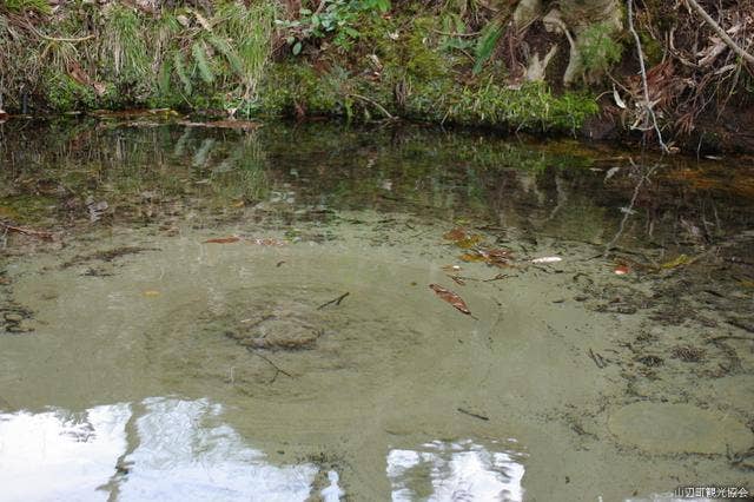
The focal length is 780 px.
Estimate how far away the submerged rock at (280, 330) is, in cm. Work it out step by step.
Opposite edges: (225, 329), (323, 329)
Actual span ≈ 34.0 cm
Apparent span = 323 - 225 = 98 px
Distance from the camera = focal length × actual span / apparent span = 780 × 34.0 / 98 = 270.6 cm
